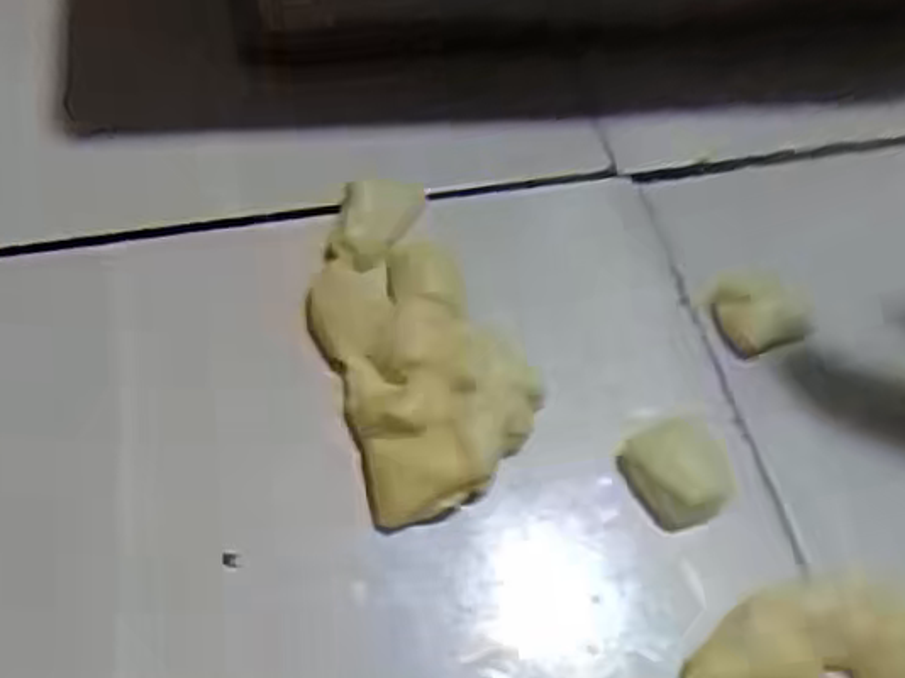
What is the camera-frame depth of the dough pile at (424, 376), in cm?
52.3
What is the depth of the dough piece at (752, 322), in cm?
54.4
